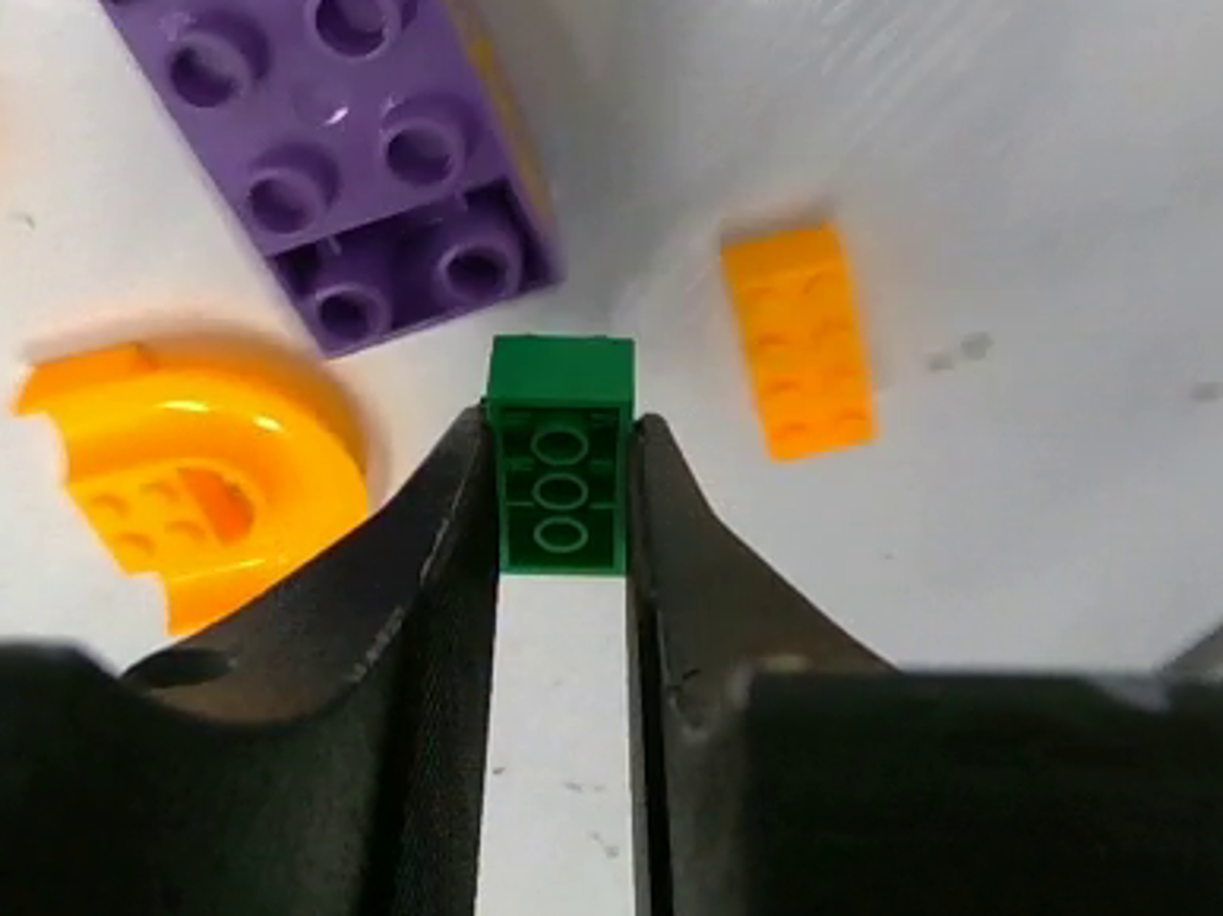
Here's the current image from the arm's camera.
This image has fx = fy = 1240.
Where should a highlight box go to cover the purple brick @ (x=308, y=90), right or left?
left
Would the purple brick @ (x=308, y=90) have a smaller row number than the small orange brick @ (x=801, y=333) in an image array where row 0 is the top?
yes
Would it be a mistake to describe the purple brick @ (x=308, y=90) as being to the left of the small green brick @ (x=564, y=453) in this photo?
no
If objects were handed over in order from the top of the image to the bottom, which of the purple brick @ (x=308, y=90) or the small green brick @ (x=564, y=453) would be handed over first?
the purple brick
